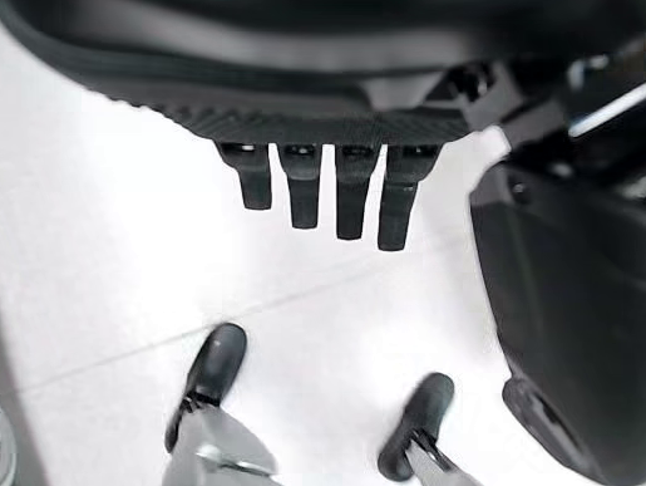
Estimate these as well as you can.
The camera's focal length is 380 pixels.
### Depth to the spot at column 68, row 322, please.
503 mm

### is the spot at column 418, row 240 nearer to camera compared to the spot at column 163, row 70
no

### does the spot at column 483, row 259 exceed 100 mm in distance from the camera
no

